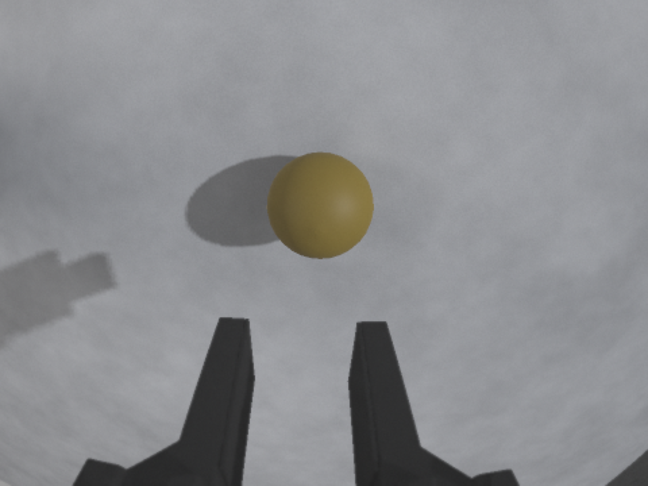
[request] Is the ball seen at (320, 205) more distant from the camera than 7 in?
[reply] no
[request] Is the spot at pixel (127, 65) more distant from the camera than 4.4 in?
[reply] yes
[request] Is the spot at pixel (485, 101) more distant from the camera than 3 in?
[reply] yes
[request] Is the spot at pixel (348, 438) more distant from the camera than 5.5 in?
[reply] yes
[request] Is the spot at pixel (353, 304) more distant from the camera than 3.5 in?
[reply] yes
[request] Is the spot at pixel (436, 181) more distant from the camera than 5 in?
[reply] yes
